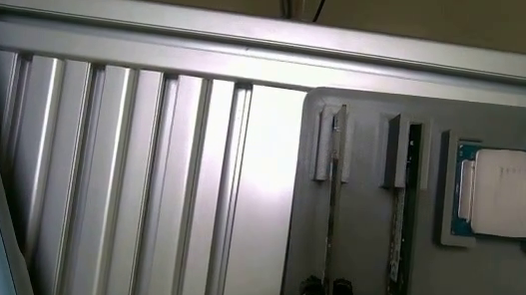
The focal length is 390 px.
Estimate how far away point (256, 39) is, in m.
0.209
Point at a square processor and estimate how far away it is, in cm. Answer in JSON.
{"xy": [507, 188], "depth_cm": 19.1}
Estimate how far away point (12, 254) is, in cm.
17.8
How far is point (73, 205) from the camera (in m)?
0.208
